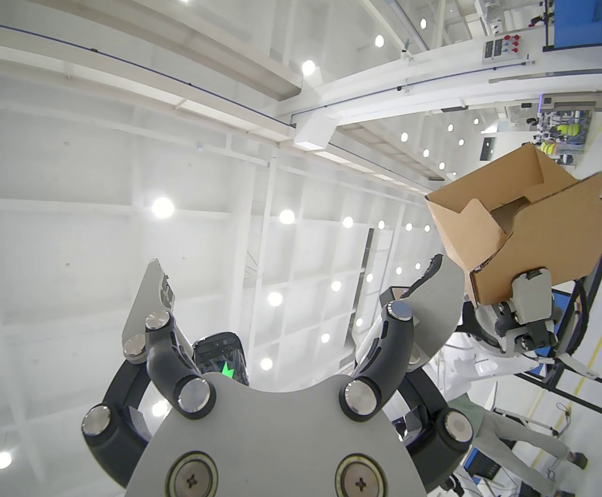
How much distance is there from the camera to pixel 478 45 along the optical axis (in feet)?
7.890

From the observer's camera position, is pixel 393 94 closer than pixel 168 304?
No

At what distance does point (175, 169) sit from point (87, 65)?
1340 millimetres

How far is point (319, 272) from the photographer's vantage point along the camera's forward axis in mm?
4728

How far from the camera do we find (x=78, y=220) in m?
2.692

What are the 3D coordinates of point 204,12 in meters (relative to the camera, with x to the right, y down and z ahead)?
(-0.896, -2.749, 2.430)

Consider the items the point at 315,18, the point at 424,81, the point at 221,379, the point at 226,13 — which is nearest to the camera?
the point at 221,379

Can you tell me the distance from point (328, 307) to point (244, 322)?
200.5cm

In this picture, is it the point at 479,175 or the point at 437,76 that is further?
the point at 437,76

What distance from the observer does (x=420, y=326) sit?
0.081 metres

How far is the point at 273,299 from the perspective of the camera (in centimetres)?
416.6

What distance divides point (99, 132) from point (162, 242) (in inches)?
58.48

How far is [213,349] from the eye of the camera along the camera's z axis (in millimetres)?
629

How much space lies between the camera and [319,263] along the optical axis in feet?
15.337

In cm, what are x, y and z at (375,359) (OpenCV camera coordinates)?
(2.9, 3.5, 6.9)

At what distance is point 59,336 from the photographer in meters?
2.796

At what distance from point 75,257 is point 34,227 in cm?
52.5
